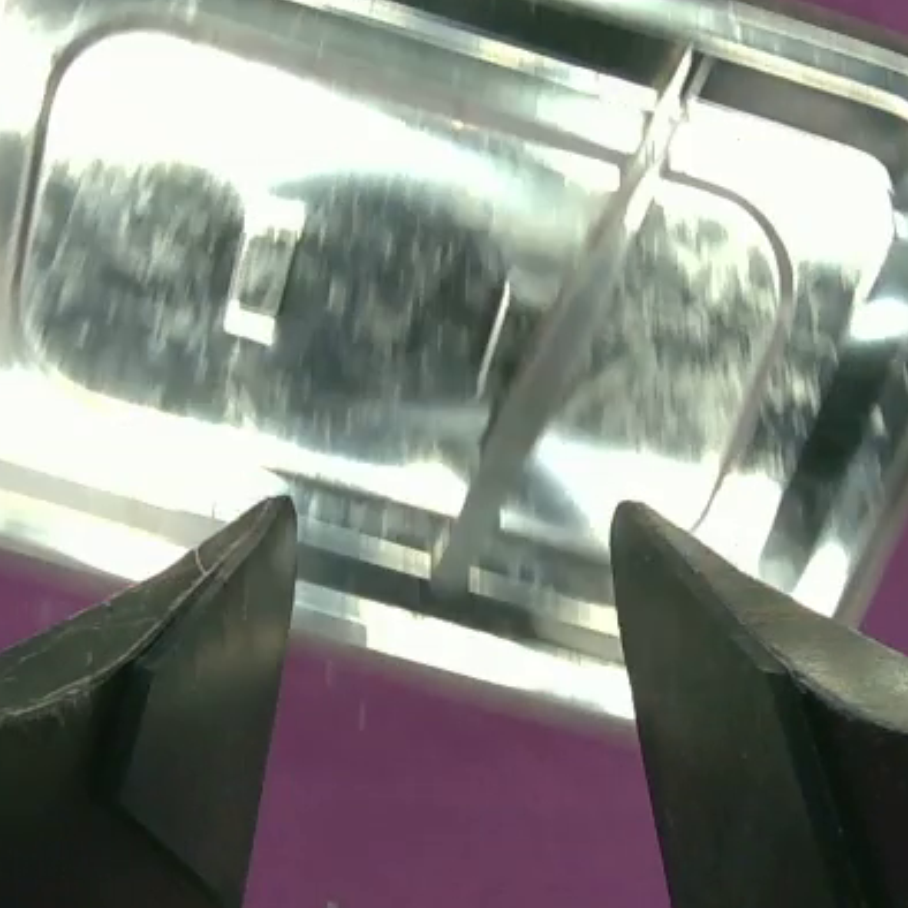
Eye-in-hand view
whats the distance to the steel tray located at (261,173) from the gripper fingers
Report lengths in mm.
=> 98 millimetres
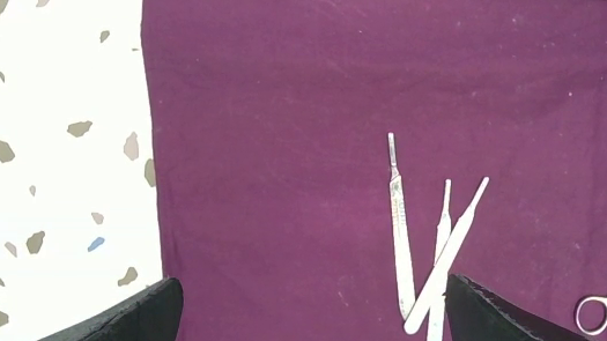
whats the distance to the dark maroon cloth wrap located at (300,42) from the gripper fingers
Report lengths in mm.
=> 208 millimetres
